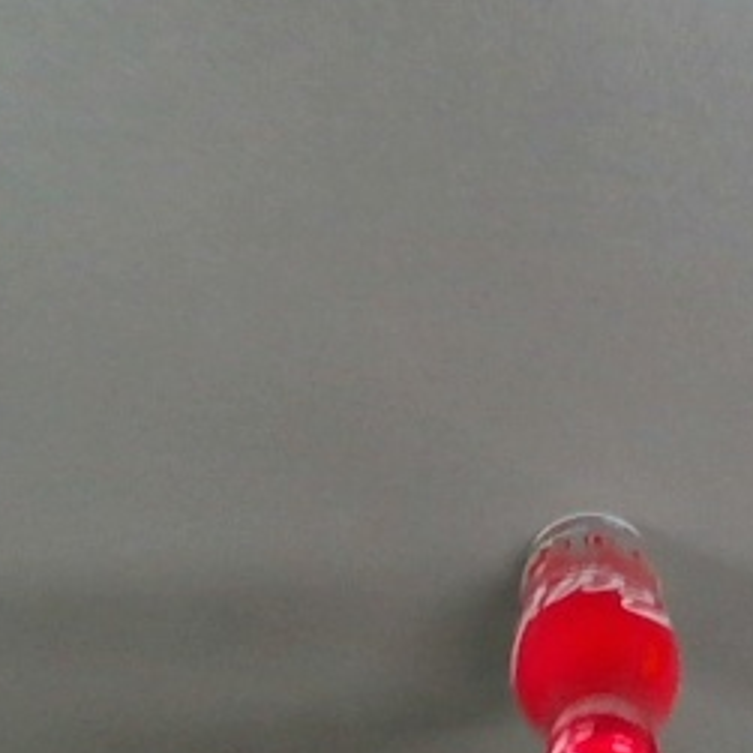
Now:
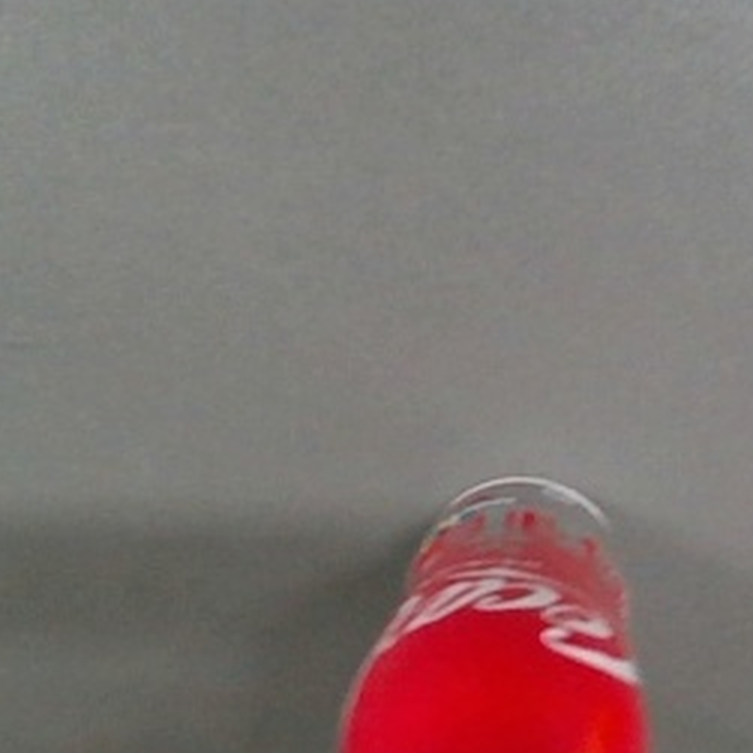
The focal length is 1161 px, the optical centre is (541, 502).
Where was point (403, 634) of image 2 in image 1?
[542, 608]
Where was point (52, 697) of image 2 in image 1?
[287, 672]
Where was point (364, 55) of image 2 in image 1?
[477, 255]
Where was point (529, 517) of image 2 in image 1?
[597, 538]
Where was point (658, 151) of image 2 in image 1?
[664, 303]
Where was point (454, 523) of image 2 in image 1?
[550, 544]
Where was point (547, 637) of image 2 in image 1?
[623, 603]
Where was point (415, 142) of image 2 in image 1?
[511, 306]
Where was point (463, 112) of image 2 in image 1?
[540, 286]
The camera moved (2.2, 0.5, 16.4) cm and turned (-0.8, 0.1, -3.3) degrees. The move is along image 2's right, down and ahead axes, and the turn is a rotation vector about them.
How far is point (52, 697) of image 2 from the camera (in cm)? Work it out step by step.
Match in image 1: (287, 672)
Lens distortion: small
Without the rotation = (287, 672) rotated by (0.8, -0.1, 3.3) degrees = (276, 641)
Parallax in x = 276 − 52 = 224 px
Pixels from centre = 276 − 541 = -265 px
Depth = (focal length × move right − pixels from centre × move ahead) ÷ parallax = (1161 × 2.2 − (-265) × 16.4) ÷ 224 = (2554.2 − (-4346)) ÷ 224 = 6900.2 ÷ 224 = 30.8 cm
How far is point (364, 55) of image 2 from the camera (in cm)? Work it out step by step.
Match in image 1: (477, 255)
Lens distortion: small
Without the rotation = (477, 255) rotated by (0.8, -0.1, 3.3) degrees = (490, 235)
Parallax in y = 235 − 55 = 180 px
Pixels from centre = 235 − 502 = -267 px
Depth = (focal length × move down − pixels from centre × move ahead) ÷ parallax = (1161 × 0.5 − (-267) × 16.4) ÷ 180 = (580.5 − (-4378.8)) ÷ 180 = 4959.3 ÷ 180 = 27.6 cm
